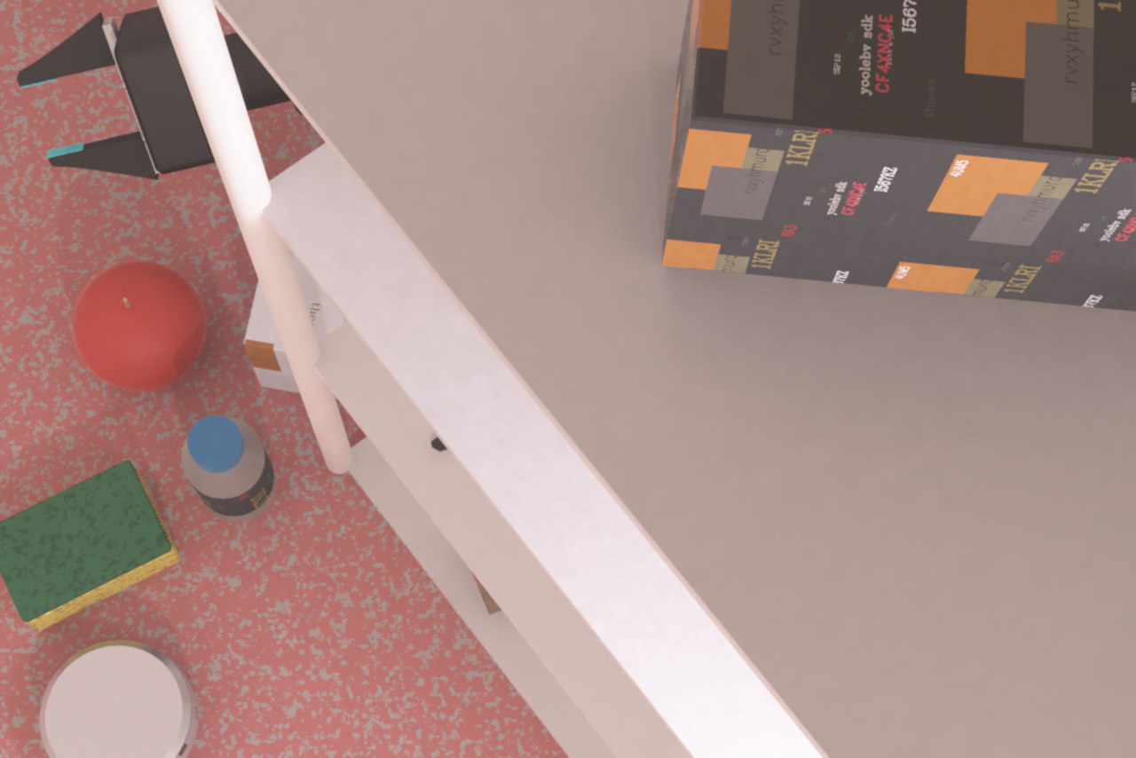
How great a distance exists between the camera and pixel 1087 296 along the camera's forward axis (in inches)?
21.28

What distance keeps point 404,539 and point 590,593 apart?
1.407ft

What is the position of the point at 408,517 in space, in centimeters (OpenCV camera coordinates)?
(-9.5, 8.3, 114.3)

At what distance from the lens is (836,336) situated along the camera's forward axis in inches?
21.42

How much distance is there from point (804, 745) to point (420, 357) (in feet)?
0.69

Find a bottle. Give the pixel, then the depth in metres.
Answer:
[229, 468], 1.067 metres

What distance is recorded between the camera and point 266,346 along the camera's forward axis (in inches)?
43.09

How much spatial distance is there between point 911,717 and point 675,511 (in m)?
0.08

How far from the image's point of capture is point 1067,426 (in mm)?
538

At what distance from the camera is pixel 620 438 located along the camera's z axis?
533 millimetres

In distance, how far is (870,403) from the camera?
1.766ft

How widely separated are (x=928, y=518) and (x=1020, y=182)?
0.10 m

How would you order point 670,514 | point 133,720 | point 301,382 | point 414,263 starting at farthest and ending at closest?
point 133,720
point 301,382
point 414,263
point 670,514

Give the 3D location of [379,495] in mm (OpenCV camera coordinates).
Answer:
(-113, 70, 1147)

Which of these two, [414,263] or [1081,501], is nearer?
[1081,501]

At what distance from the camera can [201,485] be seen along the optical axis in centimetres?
108.1

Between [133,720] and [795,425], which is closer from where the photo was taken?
[795,425]

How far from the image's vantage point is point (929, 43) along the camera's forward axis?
0.46 m
